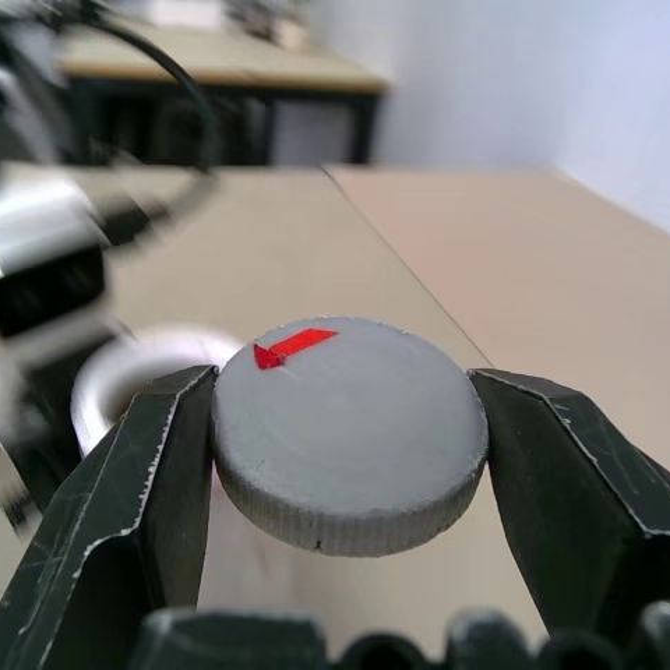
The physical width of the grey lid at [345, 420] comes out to 2in.
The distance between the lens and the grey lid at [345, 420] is 4in.
